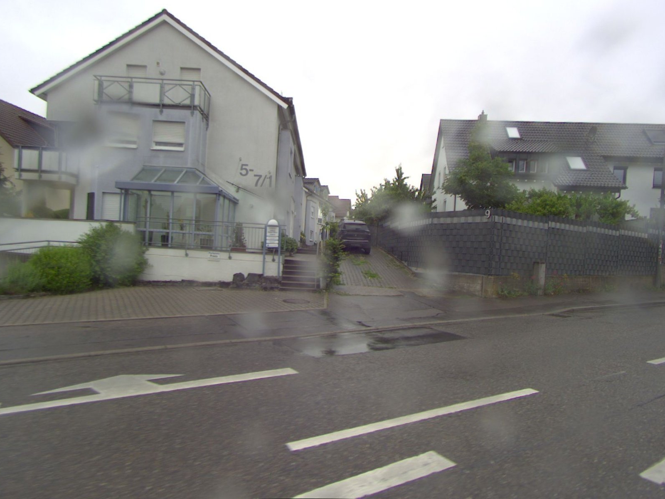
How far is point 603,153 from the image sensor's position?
28.9 metres

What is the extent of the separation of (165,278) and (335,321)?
604cm

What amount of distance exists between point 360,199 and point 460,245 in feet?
74.5

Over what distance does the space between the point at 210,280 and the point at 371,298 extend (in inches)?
223

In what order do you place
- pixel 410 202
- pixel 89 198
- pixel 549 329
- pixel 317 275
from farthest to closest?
pixel 410 202, pixel 89 198, pixel 317 275, pixel 549 329

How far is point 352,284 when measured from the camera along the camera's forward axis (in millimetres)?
13317

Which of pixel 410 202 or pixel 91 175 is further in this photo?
pixel 410 202

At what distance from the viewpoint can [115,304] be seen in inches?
351

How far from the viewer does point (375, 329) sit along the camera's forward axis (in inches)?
320

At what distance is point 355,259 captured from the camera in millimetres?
18593

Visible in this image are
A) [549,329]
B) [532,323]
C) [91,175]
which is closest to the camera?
[549,329]

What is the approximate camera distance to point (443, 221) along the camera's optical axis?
14.8m

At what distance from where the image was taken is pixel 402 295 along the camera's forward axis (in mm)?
12317

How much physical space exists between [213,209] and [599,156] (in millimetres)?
27229

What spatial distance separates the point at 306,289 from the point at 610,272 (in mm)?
13366

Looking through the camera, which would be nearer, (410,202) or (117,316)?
(117,316)

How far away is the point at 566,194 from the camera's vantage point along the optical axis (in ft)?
88.8

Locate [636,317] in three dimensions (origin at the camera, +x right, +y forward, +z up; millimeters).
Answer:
(7689, 10814, -1659)

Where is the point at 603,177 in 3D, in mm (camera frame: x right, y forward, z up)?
(17449, 27473, 4474)

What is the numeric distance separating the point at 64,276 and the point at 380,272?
10657 mm

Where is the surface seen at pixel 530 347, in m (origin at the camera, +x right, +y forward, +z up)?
(3.31, 7.04, -1.57)

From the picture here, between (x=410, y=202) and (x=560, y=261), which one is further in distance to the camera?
(x=410, y=202)

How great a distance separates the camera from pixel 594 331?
860 cm
